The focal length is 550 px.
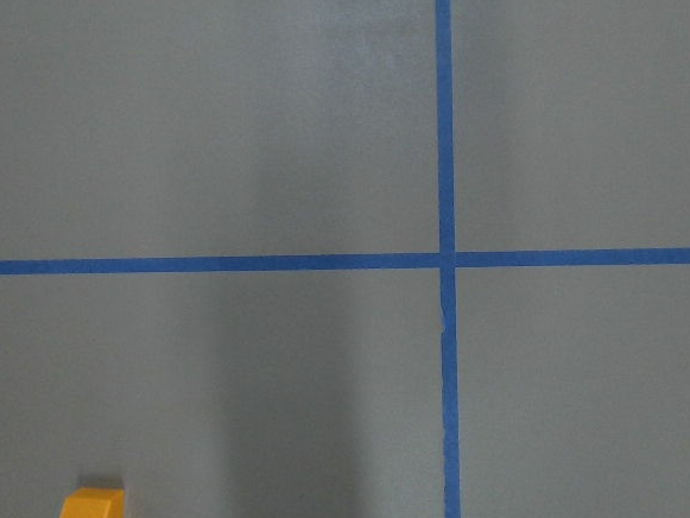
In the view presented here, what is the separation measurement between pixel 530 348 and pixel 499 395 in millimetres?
35

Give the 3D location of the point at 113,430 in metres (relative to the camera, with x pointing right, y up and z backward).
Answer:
(-0.157, -0.117, -0.371)

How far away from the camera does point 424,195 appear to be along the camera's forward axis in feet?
1.182

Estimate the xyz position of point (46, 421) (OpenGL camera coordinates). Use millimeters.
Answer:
(-205, -112, -375)

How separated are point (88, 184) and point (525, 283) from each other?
0.303 metres

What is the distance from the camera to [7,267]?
38.2 centimetres

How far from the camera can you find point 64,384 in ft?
1.231

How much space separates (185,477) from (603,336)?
0.287m

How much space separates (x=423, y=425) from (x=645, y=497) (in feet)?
0.466

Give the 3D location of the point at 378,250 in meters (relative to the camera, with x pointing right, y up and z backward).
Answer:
(0.022, 0.006, -0.362)

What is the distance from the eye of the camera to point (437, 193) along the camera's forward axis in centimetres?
36.0

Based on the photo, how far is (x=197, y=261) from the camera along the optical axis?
1.218 ft

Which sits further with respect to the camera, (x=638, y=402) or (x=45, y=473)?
(x=45, y=473)

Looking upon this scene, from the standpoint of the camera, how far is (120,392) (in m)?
0.372

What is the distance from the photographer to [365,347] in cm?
36.0

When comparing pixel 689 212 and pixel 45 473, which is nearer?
pixel 689 212

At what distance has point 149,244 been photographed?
0.374m

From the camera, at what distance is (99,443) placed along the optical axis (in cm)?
37.2

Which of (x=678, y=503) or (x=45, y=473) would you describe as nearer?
(x=678, y=503)

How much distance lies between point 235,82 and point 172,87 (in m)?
0.044

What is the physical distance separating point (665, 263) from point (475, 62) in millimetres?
176
